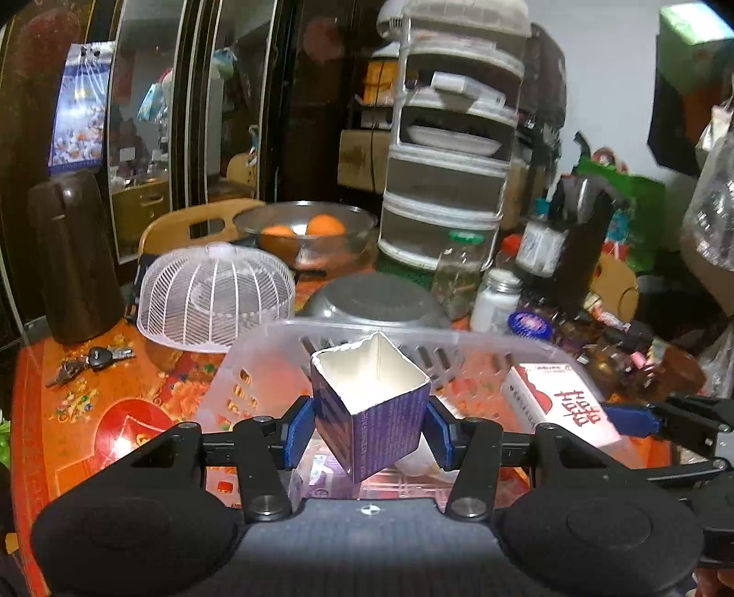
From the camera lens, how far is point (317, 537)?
0.052 meters

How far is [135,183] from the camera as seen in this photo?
0.766 meters

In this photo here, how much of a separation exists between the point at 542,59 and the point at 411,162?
2.300 ft

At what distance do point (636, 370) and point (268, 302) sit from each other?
52.8 centimetres

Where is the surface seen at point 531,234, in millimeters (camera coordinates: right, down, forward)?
(242, -135, 452)

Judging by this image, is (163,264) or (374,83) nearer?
(163,264)

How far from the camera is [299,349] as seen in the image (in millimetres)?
284

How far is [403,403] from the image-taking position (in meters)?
0.125

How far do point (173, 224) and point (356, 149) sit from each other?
783 mm

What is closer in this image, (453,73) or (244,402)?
(244,402)

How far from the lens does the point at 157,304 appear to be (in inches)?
13.37

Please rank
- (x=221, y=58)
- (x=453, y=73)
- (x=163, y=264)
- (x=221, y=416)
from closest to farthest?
1. (x=221, y=416)
2. (x=163, y=264)
3. (x=453, y=73)
4. (x=221, y=58)

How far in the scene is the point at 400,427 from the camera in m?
0.132

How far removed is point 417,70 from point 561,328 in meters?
0.473

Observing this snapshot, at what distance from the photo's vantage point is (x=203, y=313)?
0.342 m

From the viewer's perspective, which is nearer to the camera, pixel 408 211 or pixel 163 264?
pixel 163 264

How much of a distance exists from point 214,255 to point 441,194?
1.264 feet

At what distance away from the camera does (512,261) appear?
504 mm

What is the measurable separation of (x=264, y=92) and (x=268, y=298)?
937 mm

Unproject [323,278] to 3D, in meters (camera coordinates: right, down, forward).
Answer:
(-0.086, -0.093, 0.656)

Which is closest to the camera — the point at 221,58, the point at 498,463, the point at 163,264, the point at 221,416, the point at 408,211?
the point at 498,463

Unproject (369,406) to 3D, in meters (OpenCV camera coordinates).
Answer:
(0.001, 0.028, 0.117)

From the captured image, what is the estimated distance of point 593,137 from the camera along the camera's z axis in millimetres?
921
